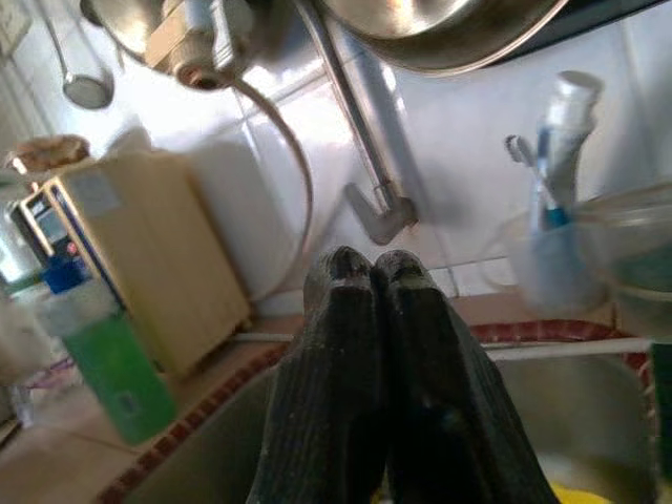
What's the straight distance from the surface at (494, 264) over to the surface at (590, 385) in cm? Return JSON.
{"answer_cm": 14.7}
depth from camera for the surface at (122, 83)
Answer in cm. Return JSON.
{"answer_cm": 61.4}
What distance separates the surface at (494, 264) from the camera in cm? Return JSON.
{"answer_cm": 42.6}
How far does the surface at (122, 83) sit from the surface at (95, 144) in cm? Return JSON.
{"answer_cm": 14.0}
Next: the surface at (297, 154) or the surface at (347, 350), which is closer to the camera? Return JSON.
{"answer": "surface at (347, 350)"}
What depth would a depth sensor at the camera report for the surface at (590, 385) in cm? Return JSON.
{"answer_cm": 31.0}
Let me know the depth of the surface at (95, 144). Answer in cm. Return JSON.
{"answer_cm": 69.9}
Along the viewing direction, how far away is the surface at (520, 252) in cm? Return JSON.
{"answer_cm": 34.5}
